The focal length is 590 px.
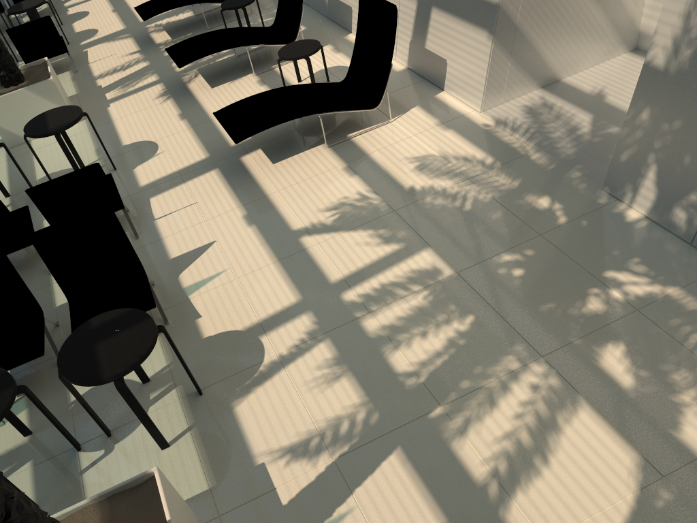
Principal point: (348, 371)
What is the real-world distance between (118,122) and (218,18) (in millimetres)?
3637

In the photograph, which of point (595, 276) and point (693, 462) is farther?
point (595, 276)

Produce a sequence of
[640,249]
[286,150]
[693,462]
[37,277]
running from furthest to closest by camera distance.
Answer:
[286,150] > [37,277] > [640,249] > [693,462]

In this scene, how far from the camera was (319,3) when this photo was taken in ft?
31.6

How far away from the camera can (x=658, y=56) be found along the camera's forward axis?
4478mm

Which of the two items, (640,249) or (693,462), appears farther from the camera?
(640,249)

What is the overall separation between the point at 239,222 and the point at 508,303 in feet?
9.61

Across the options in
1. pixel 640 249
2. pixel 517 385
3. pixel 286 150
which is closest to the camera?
pixel 517 385

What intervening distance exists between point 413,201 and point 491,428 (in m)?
2.74

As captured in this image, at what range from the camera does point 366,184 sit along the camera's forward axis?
6.08m

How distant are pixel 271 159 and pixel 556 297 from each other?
12.5 feet

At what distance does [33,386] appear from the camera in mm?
4969

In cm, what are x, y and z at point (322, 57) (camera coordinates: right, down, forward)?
(-34, -407, 769)

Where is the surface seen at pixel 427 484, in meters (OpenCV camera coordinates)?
(0.49, 0.70, 3.70)

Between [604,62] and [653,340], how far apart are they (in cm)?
441

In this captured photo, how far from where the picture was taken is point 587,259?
15.6ft

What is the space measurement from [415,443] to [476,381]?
0.66 metres

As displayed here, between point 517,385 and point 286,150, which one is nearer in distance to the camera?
point 517,385

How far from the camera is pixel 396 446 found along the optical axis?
12.9 feet

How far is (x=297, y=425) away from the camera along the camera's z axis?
4.19 metres

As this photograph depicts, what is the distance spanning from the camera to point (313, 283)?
17.0 feet

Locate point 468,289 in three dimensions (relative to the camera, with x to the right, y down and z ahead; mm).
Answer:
(970, -669, 4791)

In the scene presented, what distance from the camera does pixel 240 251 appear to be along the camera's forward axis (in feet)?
18.7
